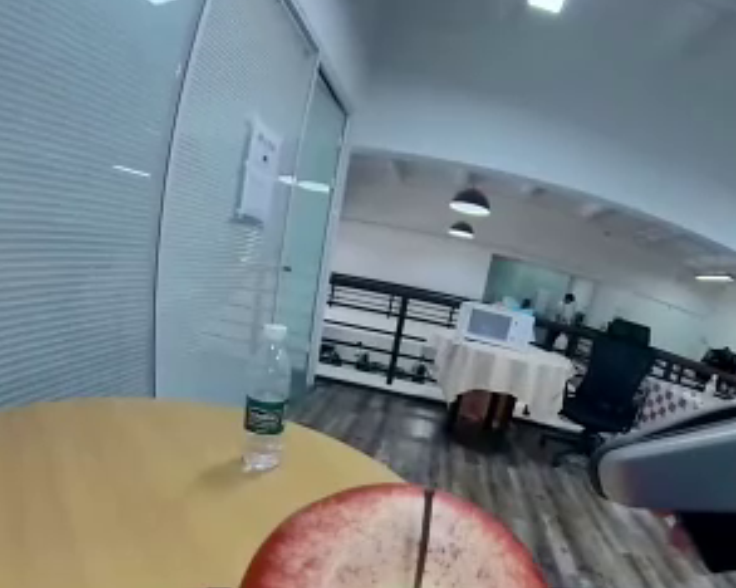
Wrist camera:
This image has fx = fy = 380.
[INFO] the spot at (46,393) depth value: 82.4 cm
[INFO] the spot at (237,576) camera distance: 30.8 cm
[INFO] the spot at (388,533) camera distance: 6.1 cm
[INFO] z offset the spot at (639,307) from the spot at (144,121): 318.9 cm
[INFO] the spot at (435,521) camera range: 6.4 cm
